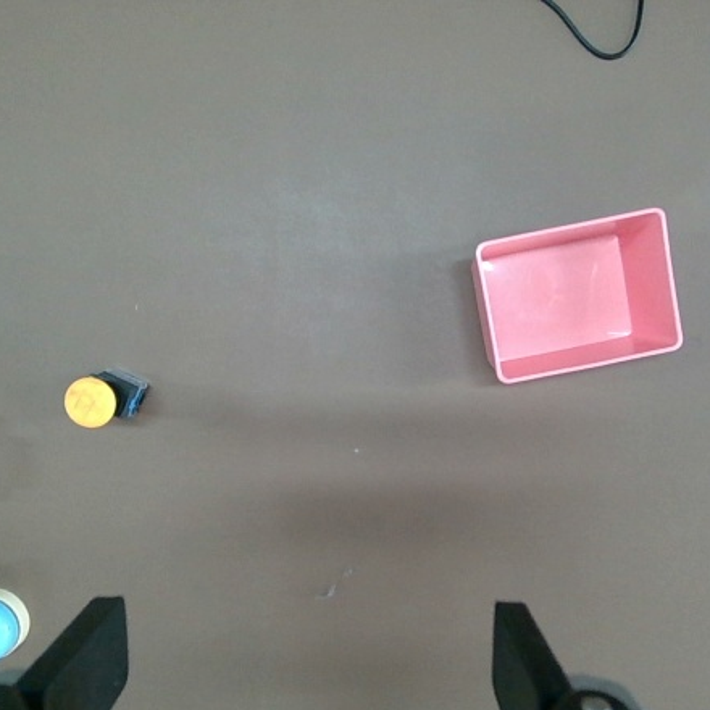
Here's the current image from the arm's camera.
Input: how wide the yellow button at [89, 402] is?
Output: I'd estimate 3.8 centimeters.
